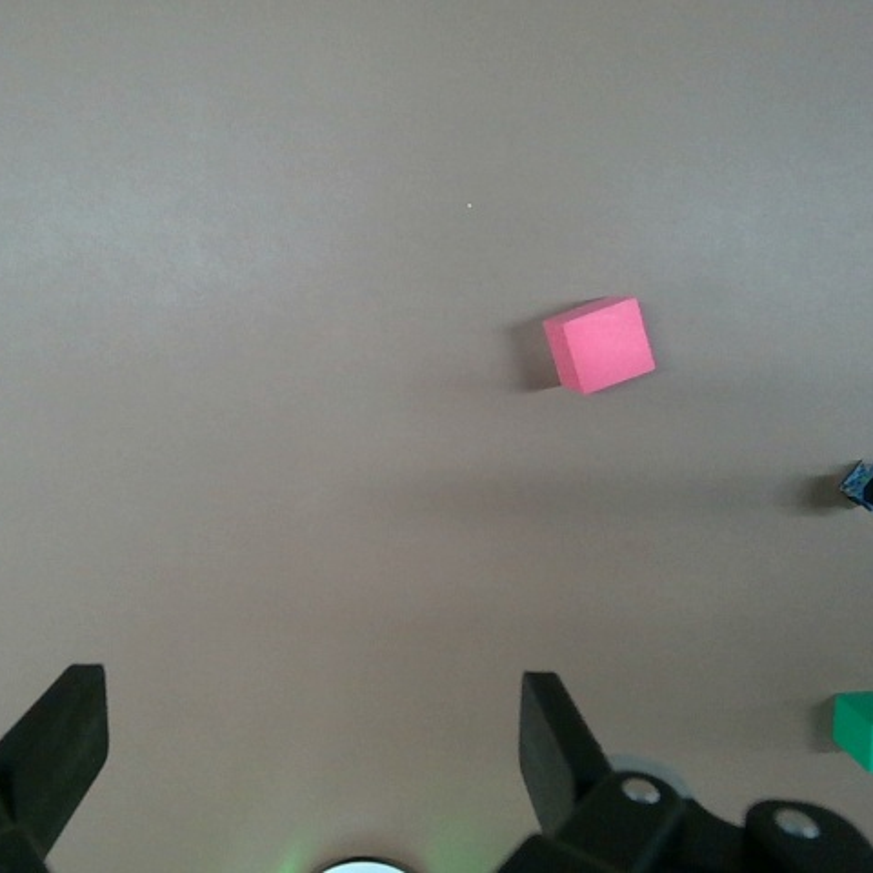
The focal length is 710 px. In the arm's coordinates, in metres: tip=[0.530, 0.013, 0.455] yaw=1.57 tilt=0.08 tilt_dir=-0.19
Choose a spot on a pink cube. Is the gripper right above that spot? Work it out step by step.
Pink cube: pixel (601, 350)
Spot straight below the gripper: (354, 429)
Gap right in the image ≈ 0.193 m
Gap up in the image ≈ 0.067 m
Image right, in the arm's axes = (cos(yaw), sin(yaw)) = (cos(1.57), sin(1.57)) = (0.001, 1.000)
Image up, in the arm's axes = (-sin(yaw), cos(yaw)) = (-1.000, 0.001)
Move = gap right · image right + gap up · image up = 0.193 · (0.001, 1.000) + 0.067 · (-1.000, 0.001) = (-0.067, 0.193) m
New position = tip + move = (0.530, 0.013) + (-0.067, 0.193) = (0.463, 0.206) m
Distance to move = √((-0.067)² + 0.193²) = 0.204 m
Lined up (within 0.02 m)? 0.204 ≥ 0.02, so no
